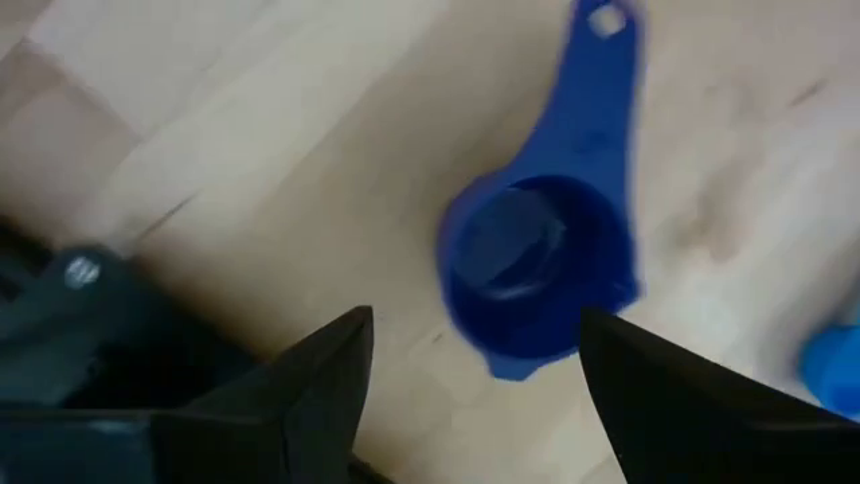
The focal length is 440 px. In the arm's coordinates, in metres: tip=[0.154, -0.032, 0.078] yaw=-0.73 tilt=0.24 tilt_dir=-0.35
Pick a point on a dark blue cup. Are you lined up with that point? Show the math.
Dark blue cup: pixel (539, 274)
Spot straight below the gripper: (413, 239)
Offset right in the image ≈ 0.054 m
Offset up in the image ≈ -0.016 m
Image right, in the arm's axes = (cos(yaw), sin(yaw)) = (cos(-0.73), sin(-0.73)) = (0.745, -0.667)
Image up, in the arm's axes = (-sin(yaw), cos(yaw)) = (0.667, 0.745)
Move = offset right * image right + offset up * image up = 0.054 * (0.745, -0.667) + (-0.016) * (0.667, 0.745) = (0.030, -0.048) m
Goal = tip + move = (0.154, -0.032) + (0.030, -0.048) = (0.184, -0.080) m
Length of the move = sqrt(0.030^2 + (-0.048)^2) = 0.057 m
Lined up (within 0.02 m)? 0.057 >= 0.02, so no
